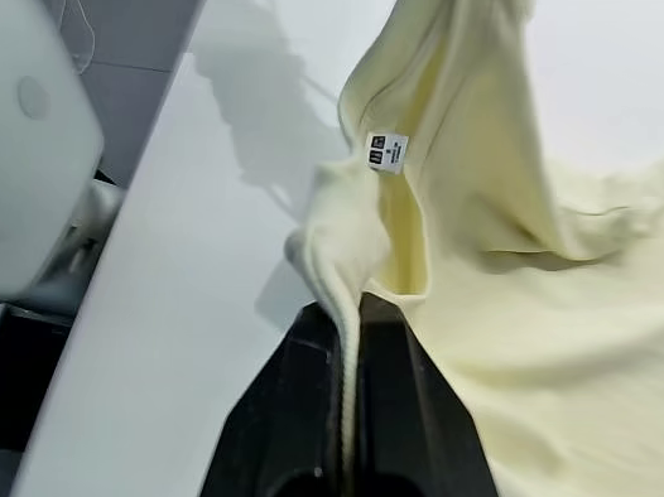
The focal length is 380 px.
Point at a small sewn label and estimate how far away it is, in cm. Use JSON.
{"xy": [386, 149], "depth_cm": 13.8}
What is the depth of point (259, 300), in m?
0.269
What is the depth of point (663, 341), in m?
0.244
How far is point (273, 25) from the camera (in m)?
0.359
